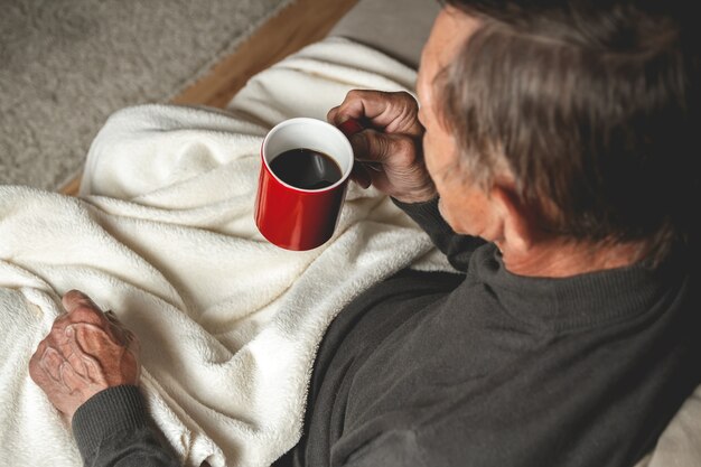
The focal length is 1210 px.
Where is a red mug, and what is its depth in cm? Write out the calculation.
Location: (295, 202)
Edges: (286, 249), (318, 120)
Span in pixels = √((318 - 286)² + (249 - 120)²) = 133 px
True span ≈ 11.3 cm
Distance = focal length × true span / span in pixels = 1210 × 11.3 / 133 = 102.8 cm
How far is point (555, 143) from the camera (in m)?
0.803
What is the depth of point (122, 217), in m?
1.153
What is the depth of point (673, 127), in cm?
79.6
